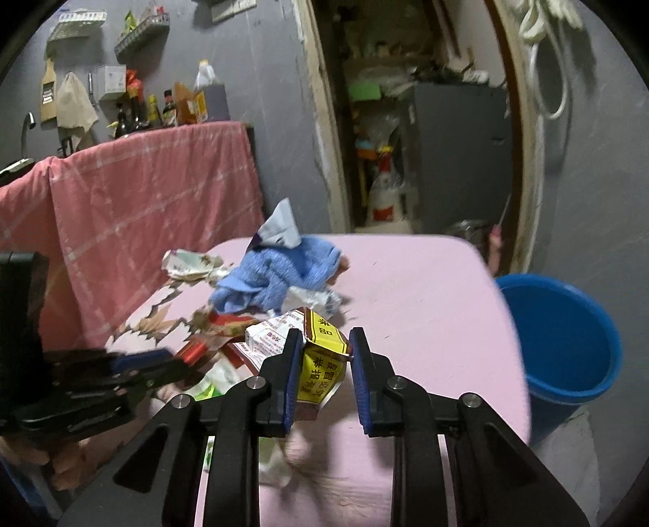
Roughly how much farther back than the pink table at x=426, y=292 is the spot at x=471, y=167 (cm)? Just the number.
69.3

Roughly how much farther back than the yellow carton at x=320, y=363 is the spot at x=129, y=235 (cm)? Just the number.
19.0

Roughly how much farther back than the spot at x=118, y=238 is the spot at x=192, y=213 (cm)? Just the number.
16.5

Roughly how much farther back than the spot at x=401, y=399 is the spot at x=448, y=325 (cm)? Just the number.
12.5

The spot at x=473, y=100 — depth (cm)? Just the number.
76.8

How far is the yellow carton at x=320, y=363 from the pink table at x=426, y=292 (cm)? Just the number.
16.6

